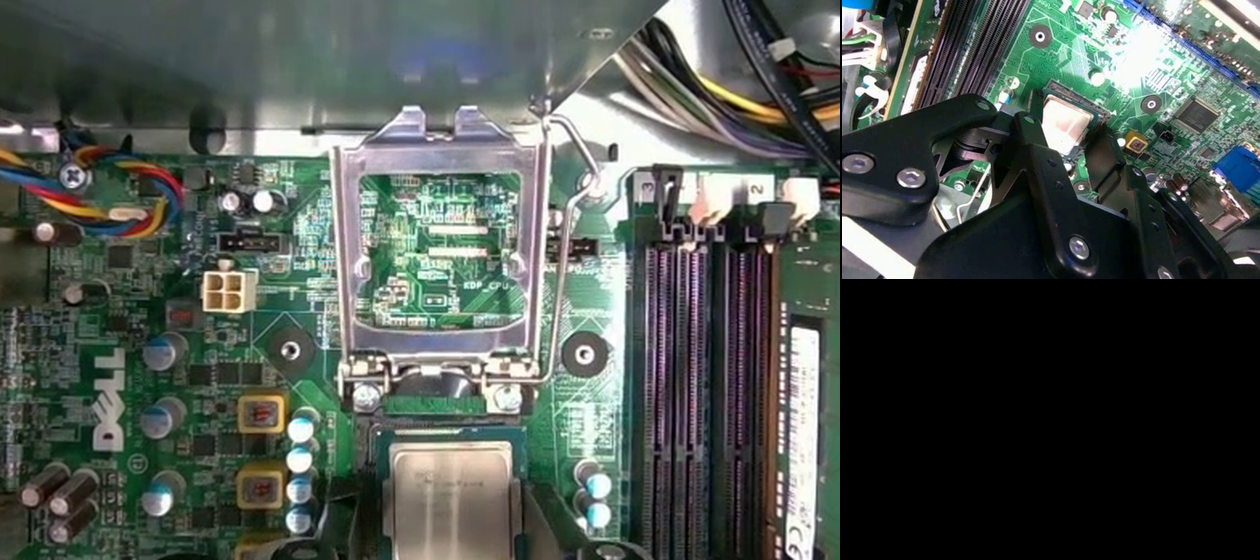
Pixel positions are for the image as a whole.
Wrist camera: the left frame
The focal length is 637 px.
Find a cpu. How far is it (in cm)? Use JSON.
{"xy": [452, 502], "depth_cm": 15.5}
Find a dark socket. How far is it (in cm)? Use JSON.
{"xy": [369, 493], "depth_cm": 15.5}
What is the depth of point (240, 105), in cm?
14.4
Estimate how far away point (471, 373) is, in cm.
15.6
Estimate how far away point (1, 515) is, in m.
0.149
